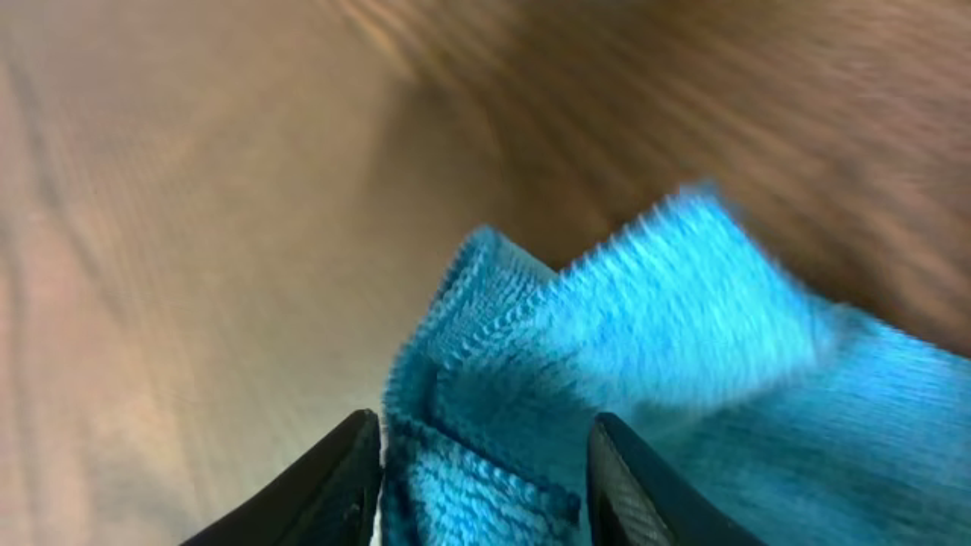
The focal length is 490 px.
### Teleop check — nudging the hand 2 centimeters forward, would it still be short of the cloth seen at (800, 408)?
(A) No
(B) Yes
B

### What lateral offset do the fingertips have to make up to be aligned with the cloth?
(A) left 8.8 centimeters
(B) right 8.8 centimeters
B

